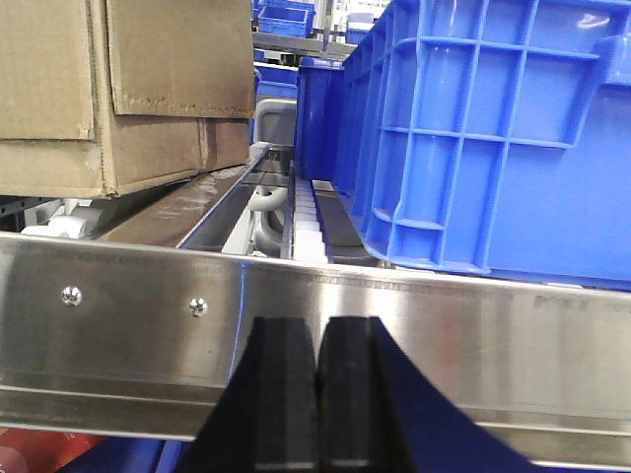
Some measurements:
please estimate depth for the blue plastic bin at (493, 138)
roughly 28.1 centimetres
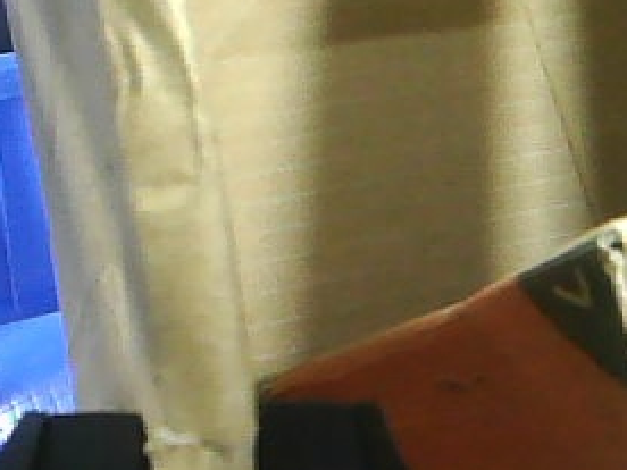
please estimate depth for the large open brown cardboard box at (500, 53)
roughly 34.5 centimetres
